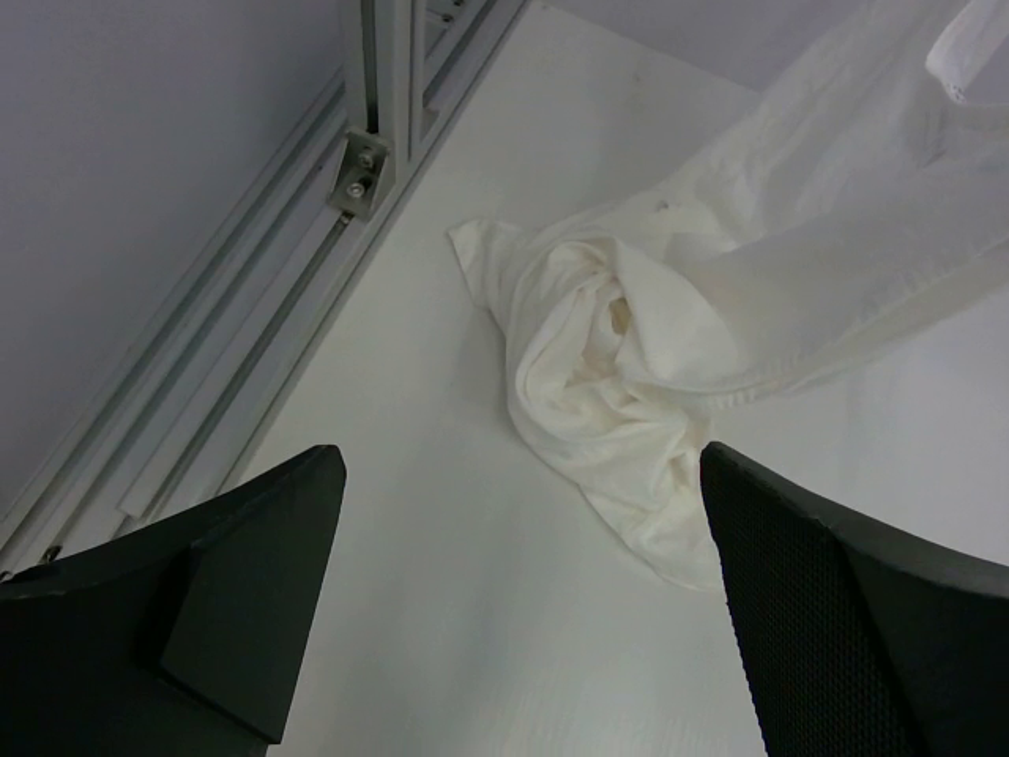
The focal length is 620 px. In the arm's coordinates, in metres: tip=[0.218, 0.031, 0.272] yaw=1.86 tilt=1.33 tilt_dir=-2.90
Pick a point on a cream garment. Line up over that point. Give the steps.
Cream garment: at (839, 221)
Going straight down, the gripper lands at: (440, 593)
Offset right in the image ≈ 0.144 m
Offset up in the image ≈ 0.124 m
Image right, in the arm's axes = (cos(yaw), sin(yaw)) = (cos(1.86), sin(1.86)) = (-0.285, 0.958)
Image up, in the arm's axes = (-sin(yaw), cos(yaw)) = (-0.958, -0.285)
Move = offset right * image right + offset up * image up = 0.144 * (-0.285, 0.958) + 0.124 * (-0.958, -0.285) = (-0.160, 0.103) m
New position = tip + move = (0.218, 0.031) + (-0.160, 0.103) = (0.058, 0.134) m
Distance to move = sqrt((-0.160)^2 + 0.103^2) = 0.190 m
Lined up before the move (within 0.02 m)? 0.190 >= 0.02, so no
